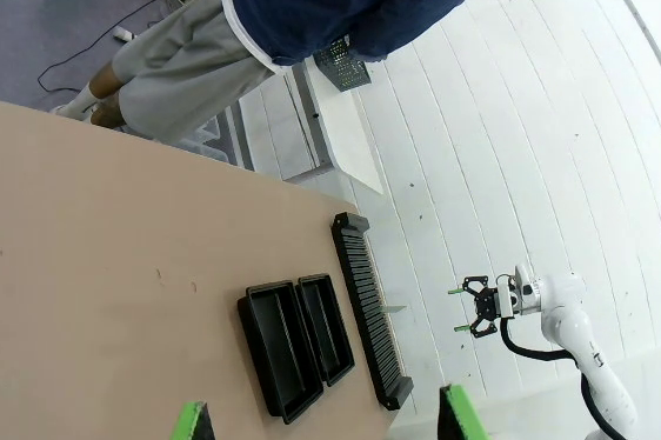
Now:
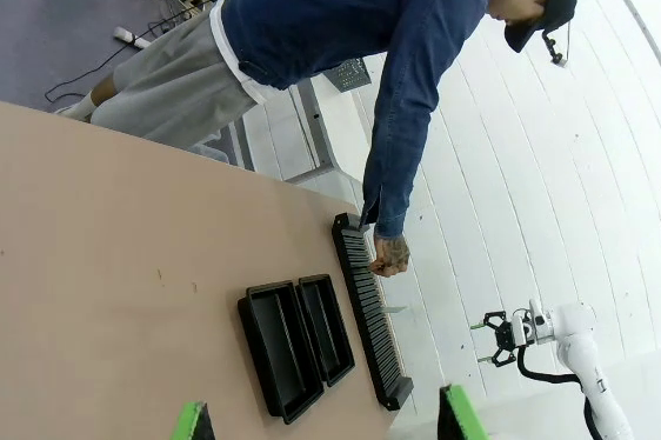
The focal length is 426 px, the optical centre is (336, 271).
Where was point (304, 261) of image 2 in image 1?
[304, 261]
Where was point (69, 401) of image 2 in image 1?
[69, 402]
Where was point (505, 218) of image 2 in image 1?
[504, 217]
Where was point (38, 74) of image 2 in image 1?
[37, 74]
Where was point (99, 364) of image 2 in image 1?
[98, 364]
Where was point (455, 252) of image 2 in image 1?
[455, 251]
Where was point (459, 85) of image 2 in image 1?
[459, 85]
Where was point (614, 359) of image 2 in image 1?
[614, 358]
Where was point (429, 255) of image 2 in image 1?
[429, 255]
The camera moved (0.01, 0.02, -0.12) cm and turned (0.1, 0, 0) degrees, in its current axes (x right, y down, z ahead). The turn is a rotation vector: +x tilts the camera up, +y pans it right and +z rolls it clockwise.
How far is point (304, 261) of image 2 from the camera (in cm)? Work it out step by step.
Same point in image 1: (304, 261)
Lens distortion: small
With the camera's turn undone = (304, 261) rotated by (-0.1, 0, 0) degrees = (304, 262)
Parallax in y = 262 - 261 = 1 px, too small to triangulate
Depth by eye ≈ 80.3 cm
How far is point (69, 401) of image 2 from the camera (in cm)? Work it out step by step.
Same point in image 1: (69, 402)
Lens distortion: too large to triangulate
Depth by eye ≈ 29.0 cm
